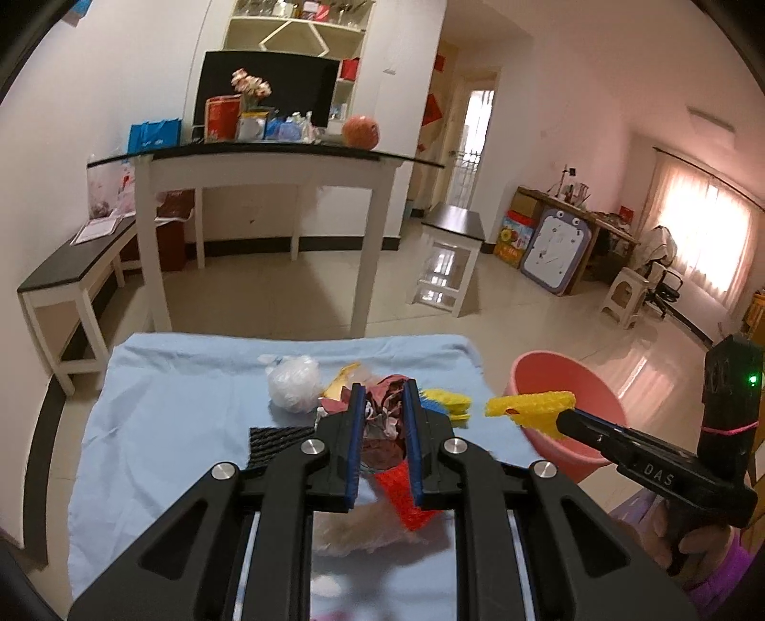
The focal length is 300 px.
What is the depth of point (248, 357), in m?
0.349
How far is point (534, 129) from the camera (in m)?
2.188
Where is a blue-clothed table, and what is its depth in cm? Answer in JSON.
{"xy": [168, 406], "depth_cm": 25.4}
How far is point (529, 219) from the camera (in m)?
2.386
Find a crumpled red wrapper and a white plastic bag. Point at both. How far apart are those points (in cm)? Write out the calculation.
Crumpled red wrapper: pixel (380, 425), depth ~ 11.6 cm
White plastic bag: pixel (294, 390), depth ~ 28.0 cm
Gap in the image plane ~ 9.3 cm
Depth gap = 28.0 - 11.6 = 16.4 cm
Straight-line distance = sqrt(gap in the image plane**2 + depth gap**2) = sqrt(9.3**2 + 16.4**2) = 18.9 cm
